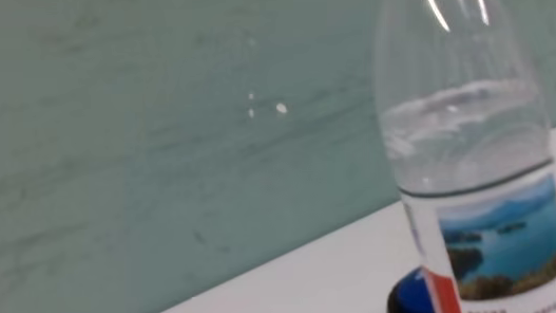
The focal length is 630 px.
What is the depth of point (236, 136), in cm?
53.2
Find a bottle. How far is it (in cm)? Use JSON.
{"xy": [464, 122], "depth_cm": 22.5}
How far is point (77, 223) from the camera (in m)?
0.493
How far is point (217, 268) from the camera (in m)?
0.550
